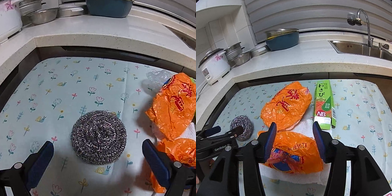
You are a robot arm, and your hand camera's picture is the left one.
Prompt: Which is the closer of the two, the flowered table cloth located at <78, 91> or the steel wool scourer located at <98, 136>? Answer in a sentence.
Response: Of the flowered table cloth located at <78, 91> and the steel wool scourer located at <98, 136>, nearest the camera position is the steel wool scourer.

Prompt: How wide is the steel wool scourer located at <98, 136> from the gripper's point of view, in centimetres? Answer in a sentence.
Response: Edge to edge, the steel wool scourer located at <98, 136> spans 7 centimetres.

